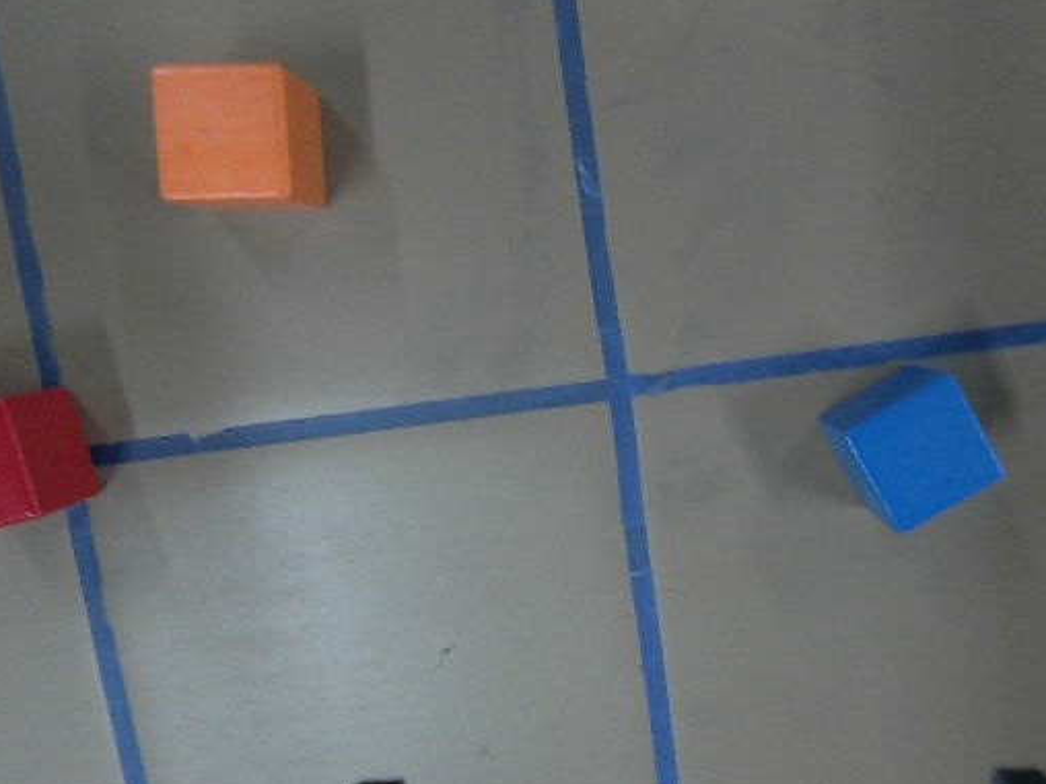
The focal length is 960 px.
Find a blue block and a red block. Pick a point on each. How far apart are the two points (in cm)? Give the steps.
Blue block: pixel (913, 449), depth ≈ 38.1 cm
Red block: pixel (25, 459), depth ≈ 37.7 cm
Gap across the image ≈ 35.1 cm
Depth gap = 38.1 − 37.7 = 0.4 cm
Total distance = √(gap across the image² + depth gap²) = √(35.1² + 0.4²) = 35.1 cm
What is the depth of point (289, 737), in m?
0.446
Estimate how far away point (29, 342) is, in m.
0.416
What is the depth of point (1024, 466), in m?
0.434
